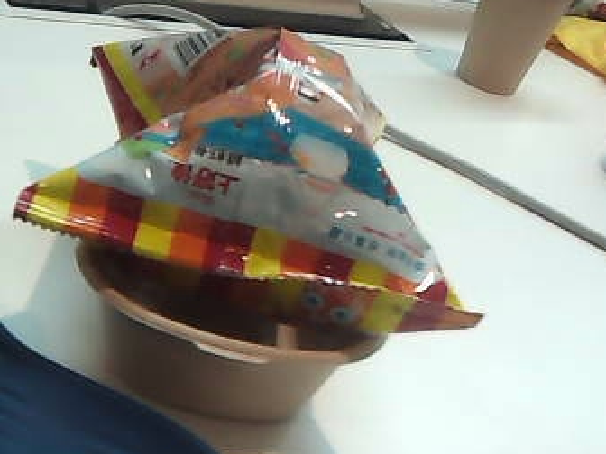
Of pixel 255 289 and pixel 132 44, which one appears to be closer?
pixel 255 289

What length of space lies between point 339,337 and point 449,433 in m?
0.084

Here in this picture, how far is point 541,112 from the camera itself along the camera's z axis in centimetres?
72.3

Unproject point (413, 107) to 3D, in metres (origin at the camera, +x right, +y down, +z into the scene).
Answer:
(0.083, -0.090, 0.644)

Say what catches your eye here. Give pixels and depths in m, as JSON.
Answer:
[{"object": "bag", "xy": [255, 175], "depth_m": 0.253}, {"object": "box", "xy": [202, 364], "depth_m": 0.270}]

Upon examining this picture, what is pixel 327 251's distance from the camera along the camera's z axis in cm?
25.9

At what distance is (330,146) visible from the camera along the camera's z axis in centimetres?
26.1

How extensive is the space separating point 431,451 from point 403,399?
28 mm

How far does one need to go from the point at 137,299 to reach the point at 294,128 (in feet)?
0.241

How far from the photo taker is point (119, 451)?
0.767 ft

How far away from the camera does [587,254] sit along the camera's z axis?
20.06 inches

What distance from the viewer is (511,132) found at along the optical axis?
0.655 meters

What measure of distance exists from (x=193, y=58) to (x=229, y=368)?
4.71 inches

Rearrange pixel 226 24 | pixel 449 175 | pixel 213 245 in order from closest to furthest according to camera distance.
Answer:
pixel 213 245 < pixel 449 175 < pixel 226 24

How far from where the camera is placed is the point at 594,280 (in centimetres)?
48.3

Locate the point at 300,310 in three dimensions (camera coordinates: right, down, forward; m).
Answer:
(-0.001, 0.028, 0.273)

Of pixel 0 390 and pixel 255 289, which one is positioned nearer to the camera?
pixel 0 390

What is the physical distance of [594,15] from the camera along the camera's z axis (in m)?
0.929
